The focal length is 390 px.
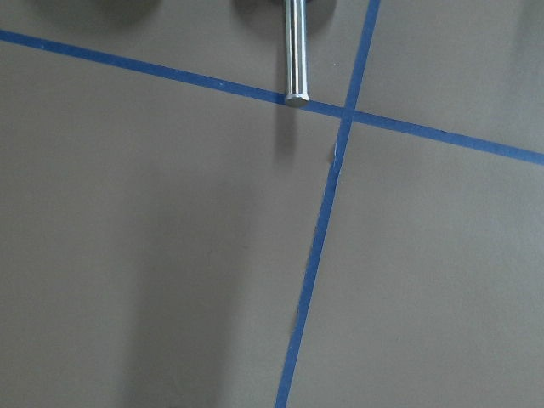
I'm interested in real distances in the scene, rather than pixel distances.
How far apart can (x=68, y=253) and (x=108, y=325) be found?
0.074m

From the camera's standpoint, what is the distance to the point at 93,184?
1.168ft

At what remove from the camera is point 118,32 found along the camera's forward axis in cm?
36.0

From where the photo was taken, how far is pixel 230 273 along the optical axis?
352 mm

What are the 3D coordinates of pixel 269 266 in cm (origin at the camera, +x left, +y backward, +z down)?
(0.3, -35.2, 5.7)

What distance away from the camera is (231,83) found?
357 millimetres

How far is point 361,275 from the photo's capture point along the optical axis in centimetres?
35.0

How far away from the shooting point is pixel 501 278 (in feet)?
1.145

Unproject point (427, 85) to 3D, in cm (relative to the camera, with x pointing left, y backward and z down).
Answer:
(-13.9, -35.6, -10.6)

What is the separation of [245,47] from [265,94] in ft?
0.157

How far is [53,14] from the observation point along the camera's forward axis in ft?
1.187

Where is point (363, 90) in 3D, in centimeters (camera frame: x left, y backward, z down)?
(-8.2, -35.6, -10.2)

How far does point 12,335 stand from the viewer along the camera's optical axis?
352 millimetres

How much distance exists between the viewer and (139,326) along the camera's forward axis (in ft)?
1.151

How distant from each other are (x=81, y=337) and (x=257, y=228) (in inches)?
7.28

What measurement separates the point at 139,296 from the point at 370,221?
0.217 meters

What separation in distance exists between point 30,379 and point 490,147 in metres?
0.462

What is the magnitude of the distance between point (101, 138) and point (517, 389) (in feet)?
1.424
